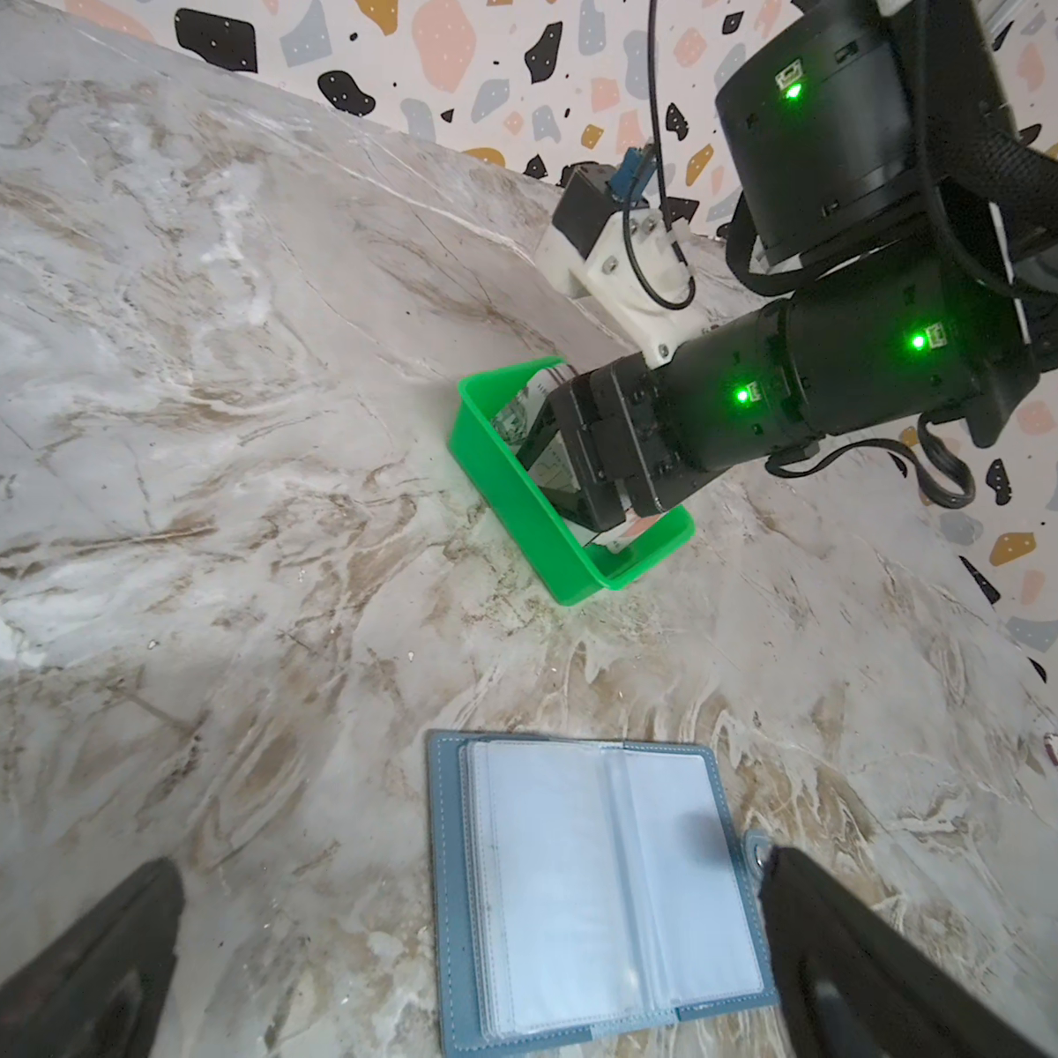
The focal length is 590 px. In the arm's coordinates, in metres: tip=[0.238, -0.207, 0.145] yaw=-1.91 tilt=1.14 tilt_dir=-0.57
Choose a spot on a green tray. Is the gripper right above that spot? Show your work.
Green tray: pixel (576, 570)
Going straight down, the gripper lands at: (288, 948)
Gap right in the image ≈ 0.112 m
Gap up in the image ≈ 0.152 m
Image right, in the arm's axes = (cos(yaw), sin(yaw)) = (cos(-1.91), sin(-1.91)) = (-0.333, -0.943)
Image up, in the arm's axes = (-sin(yaw), cos(yaw)) = (0.943, -0.333)
Move = gap right × image right + gap up × image up = 0.112 × (-0.333, -0.943) + 0.152 × (0.943, -0.333) = (0.106, -0.156) m
Target = tip + move = (0.238, -0.207) + (0.106, -0.156) = (0.344, -0.363) m
Distance to move = √(0.106² + (-0.156)²) = 0.189 m
Lined up (within 0.02 m)? 0.189 ≥ 0.02, so no
